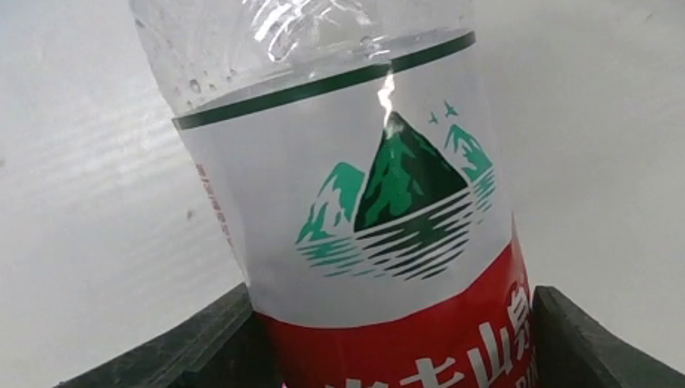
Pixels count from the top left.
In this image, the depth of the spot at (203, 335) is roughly 10.9 cm.
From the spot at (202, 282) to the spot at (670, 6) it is 21.9 cm.
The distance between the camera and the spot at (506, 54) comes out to 25.1 cm.
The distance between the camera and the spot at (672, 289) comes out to 26.5 cm.
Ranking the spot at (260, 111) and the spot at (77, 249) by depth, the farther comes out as the spot at (77, 249).
